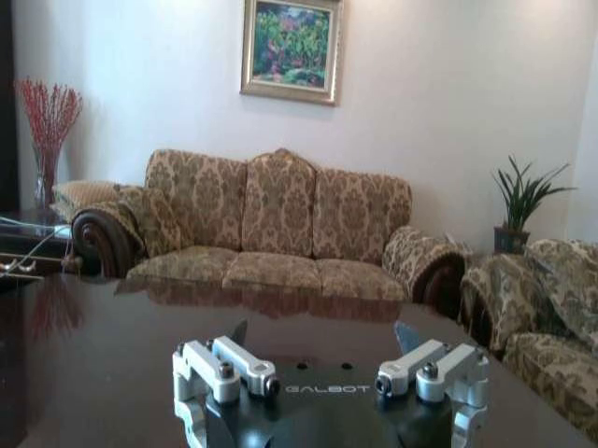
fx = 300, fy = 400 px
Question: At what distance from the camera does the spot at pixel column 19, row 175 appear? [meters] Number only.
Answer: 2.55

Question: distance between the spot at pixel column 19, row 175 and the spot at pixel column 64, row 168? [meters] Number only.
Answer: 0.37

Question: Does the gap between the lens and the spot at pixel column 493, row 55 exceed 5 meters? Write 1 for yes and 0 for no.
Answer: 0

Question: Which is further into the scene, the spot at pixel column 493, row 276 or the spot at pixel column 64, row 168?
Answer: spot at pixel column 64, row 168

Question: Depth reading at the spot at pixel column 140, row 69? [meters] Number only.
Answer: 2.53

